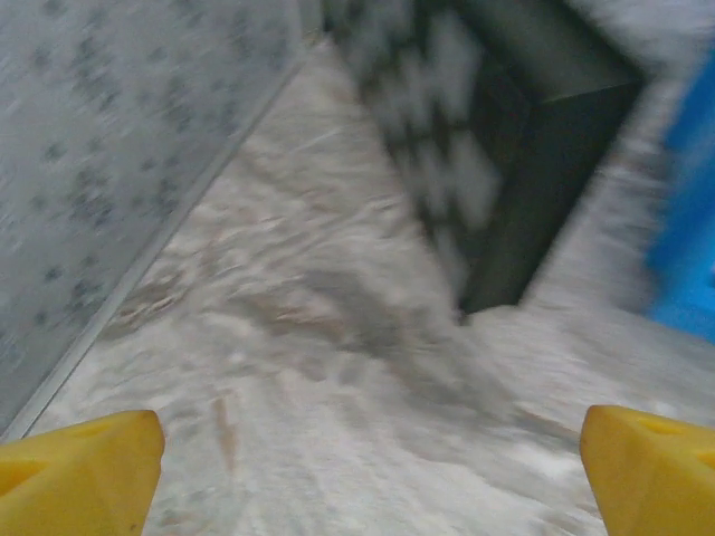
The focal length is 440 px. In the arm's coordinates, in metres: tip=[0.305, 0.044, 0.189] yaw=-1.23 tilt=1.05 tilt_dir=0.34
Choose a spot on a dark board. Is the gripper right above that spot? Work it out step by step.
Dark board: at (536, 168)
Where the gripper would land: (370, 516)
Offset right in the image ≈ 0.068 m
Offset up in the image ≈ 0.111 m
Image right, in the arm's axes = (cos(yaw), sin(yaw)) = (cos(-1.23), sin(-1.23)) = (0.334, -0.942)
Image up, in the arm's axes = (-sin(yaw), cos(yaw)) = (0.942, 0.334)
Move = offset right * image right + offset up * image up = 0.068 * (0.334, -0.942) + 0.111 * (0.942, 0.334) = (0.127, -0.027) m
New position = tip + move = (0.305, 0.044) + (0.127, -0.027) = (0.432, 0.017) m
Length of the move = sqrt(0.127^2 + (-0.027)^2) = 0.130 m
Lined up (within 0.02 m)? 0.130 >= 0.02, so no
